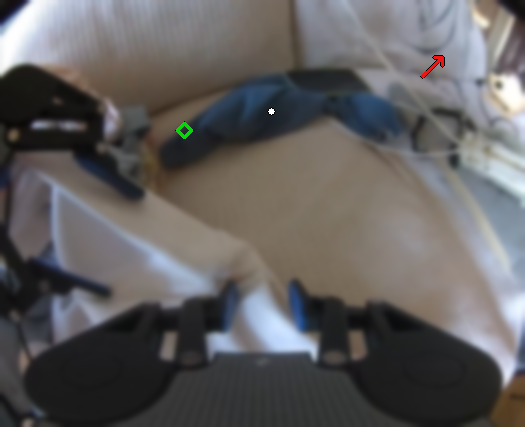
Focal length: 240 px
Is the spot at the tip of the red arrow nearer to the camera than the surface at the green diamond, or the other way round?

the surface at the green diamond

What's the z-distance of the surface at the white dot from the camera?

~28 cm

